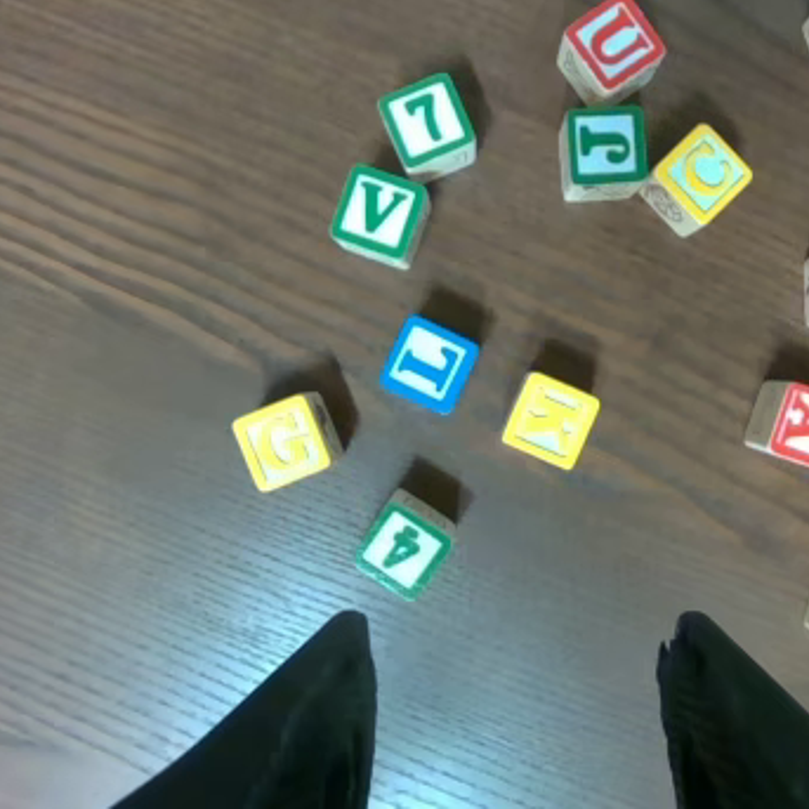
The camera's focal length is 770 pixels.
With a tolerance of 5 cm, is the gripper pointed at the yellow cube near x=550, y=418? no
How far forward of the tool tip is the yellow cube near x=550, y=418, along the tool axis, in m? 0.192 m
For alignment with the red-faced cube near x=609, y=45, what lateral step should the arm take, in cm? 3.8 cm right
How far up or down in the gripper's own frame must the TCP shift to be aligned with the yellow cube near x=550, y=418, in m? 0.071 m down
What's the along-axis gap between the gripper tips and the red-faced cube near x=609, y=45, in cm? 25.4 cm
